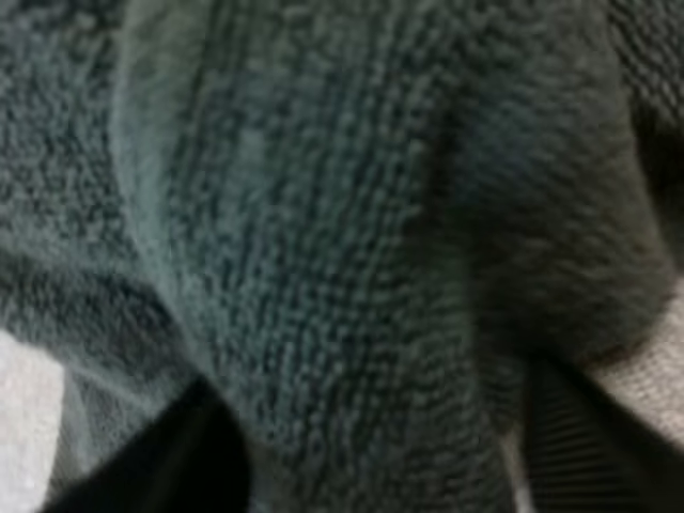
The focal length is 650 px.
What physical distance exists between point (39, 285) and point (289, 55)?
86mm

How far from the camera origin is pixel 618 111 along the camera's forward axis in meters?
0.116

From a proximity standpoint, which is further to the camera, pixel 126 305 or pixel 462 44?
pixel 126 305

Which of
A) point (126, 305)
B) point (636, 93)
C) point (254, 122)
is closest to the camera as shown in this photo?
point (254, 122)

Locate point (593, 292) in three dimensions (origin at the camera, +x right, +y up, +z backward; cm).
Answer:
(4.8, -0.5, -12.9)

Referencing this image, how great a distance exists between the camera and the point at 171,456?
99mm

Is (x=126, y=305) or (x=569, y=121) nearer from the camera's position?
(x=569, y=121)

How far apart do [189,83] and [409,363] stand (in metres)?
0.059

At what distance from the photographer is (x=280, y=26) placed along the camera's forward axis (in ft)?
0.315

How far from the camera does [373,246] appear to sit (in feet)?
0.355

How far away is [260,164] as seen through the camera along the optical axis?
102 mm

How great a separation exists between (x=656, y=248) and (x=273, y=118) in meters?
0.081

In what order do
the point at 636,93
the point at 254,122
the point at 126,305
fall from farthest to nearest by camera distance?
the point at 126,305
the point at 636,93
the point at 254,122

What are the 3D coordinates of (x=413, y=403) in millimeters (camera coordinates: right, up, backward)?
(11, -24, -116)

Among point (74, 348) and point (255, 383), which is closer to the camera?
point (255, 383)

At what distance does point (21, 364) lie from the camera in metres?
0.225

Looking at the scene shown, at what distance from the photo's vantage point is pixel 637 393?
0.461 feet

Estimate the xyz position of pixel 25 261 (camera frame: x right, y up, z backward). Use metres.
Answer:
(-0.072, 0.001, -0.146)

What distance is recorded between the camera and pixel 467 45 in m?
0.102

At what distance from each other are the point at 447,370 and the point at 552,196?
37 millimetres

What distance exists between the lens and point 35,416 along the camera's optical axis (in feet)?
0.735

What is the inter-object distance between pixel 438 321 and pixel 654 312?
0.050 meters
